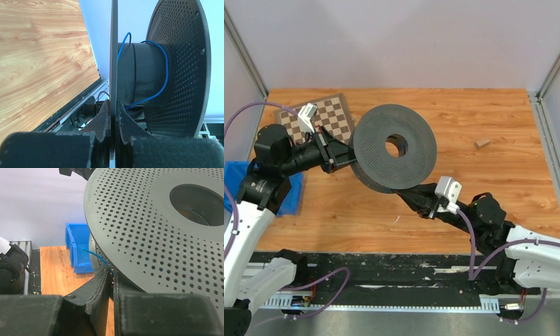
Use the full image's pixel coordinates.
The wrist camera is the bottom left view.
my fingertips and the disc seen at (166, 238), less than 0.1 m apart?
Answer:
Yep
